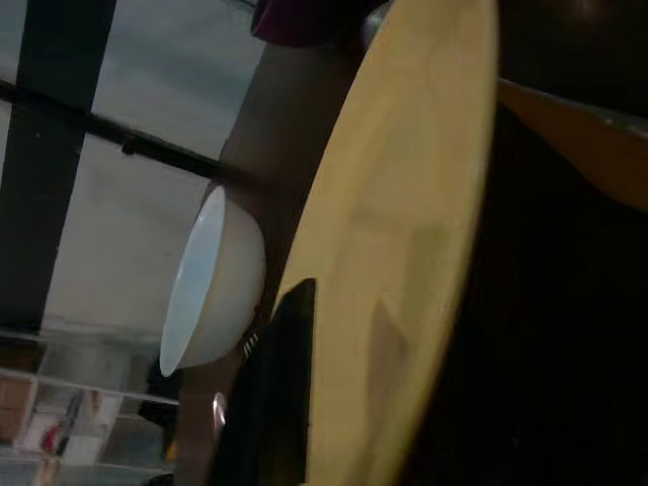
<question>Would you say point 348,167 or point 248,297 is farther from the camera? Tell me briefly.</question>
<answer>Point 248,297 is the farther one.</answer>
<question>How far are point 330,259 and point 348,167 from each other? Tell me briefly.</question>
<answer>Somewhere around 0.048 m.</answer>
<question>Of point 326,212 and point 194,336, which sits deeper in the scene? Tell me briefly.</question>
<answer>Point 194,336.</answer>
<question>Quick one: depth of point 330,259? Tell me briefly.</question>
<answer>0.205 m, roughly.</answer>
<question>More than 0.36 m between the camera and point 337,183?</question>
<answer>No</answer>
